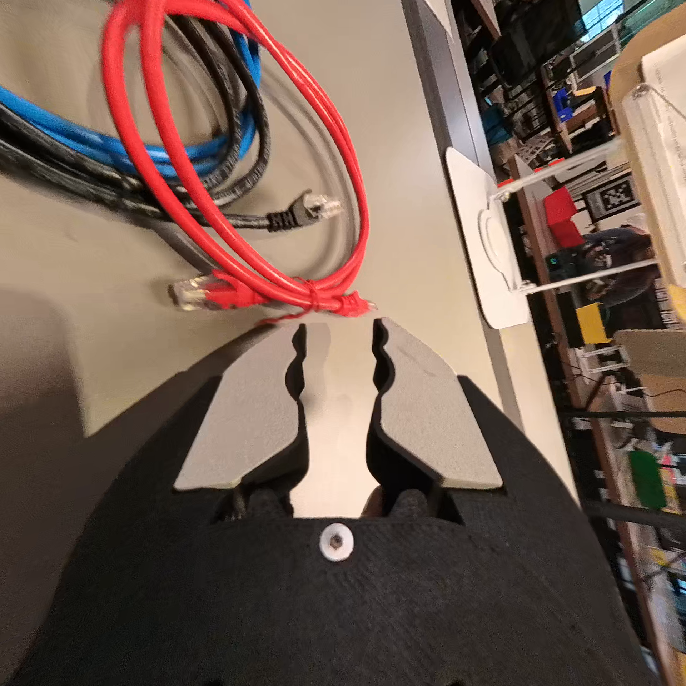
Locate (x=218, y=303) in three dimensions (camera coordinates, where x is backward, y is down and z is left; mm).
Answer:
(-122, -17, 53)

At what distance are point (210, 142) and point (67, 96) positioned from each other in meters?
0.05

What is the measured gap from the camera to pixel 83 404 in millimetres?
95

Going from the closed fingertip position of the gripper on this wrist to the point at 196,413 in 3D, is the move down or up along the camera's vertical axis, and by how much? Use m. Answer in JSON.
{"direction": "down", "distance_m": 0.028}

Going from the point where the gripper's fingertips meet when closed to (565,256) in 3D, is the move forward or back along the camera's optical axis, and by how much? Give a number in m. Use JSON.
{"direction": "forward", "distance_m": 1.180}

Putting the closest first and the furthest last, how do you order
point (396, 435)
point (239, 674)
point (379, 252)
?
1. point (239, 674)
2. point (396, 435)
3. point (379, 252)

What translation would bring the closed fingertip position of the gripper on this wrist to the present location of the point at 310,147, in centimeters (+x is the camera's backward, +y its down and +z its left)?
(-4.8, -12.2, 2.1)

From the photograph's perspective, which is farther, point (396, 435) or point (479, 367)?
point (479, 367)

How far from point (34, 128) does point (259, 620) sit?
5.58 inches

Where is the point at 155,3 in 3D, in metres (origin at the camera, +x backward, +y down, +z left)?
(-0.097, -0.115, 0.063)

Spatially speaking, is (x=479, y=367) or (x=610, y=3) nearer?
(x=479, y=367)

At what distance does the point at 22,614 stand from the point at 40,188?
0.427 ft

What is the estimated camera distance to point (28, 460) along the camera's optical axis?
0.09m

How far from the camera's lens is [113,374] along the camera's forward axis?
10.2 cm

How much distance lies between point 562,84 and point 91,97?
4.58 m

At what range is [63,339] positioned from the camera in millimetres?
96

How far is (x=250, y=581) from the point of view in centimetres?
4.5

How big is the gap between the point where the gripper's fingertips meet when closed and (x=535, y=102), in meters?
4.67

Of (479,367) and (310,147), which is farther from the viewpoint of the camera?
(479,367)

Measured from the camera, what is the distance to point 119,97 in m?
0.10

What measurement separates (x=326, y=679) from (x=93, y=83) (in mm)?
194

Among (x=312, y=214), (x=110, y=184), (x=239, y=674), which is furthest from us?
(x=312, y=214)

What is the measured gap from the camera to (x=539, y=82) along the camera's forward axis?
2.93 meters

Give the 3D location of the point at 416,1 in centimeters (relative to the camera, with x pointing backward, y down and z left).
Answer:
(-37.2, -44.1, -9.4)

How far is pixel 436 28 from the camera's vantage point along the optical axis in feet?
1.33

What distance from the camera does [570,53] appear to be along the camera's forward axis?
270.4cm

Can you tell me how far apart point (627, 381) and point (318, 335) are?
2.20 m
